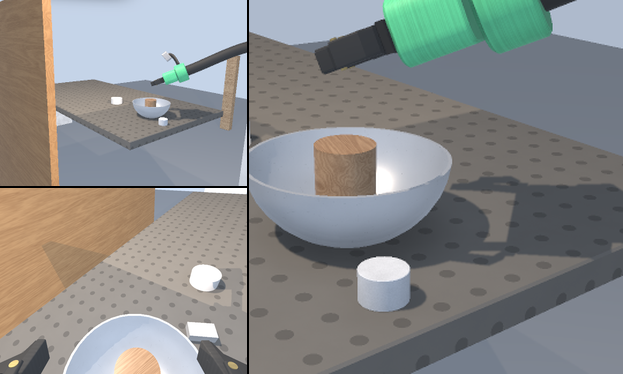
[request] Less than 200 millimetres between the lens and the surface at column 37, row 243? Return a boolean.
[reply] False
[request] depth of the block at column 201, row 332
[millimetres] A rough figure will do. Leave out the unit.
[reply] 232
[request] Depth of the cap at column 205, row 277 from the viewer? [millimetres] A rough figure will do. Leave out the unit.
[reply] 303
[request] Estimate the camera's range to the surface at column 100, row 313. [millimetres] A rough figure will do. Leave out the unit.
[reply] 301
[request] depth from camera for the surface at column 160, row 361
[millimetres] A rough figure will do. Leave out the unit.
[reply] 215
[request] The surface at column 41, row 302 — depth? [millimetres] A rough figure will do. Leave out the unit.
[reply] 611
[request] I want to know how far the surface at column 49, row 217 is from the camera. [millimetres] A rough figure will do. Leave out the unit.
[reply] 515
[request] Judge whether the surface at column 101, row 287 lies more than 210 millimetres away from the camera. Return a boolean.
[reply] True
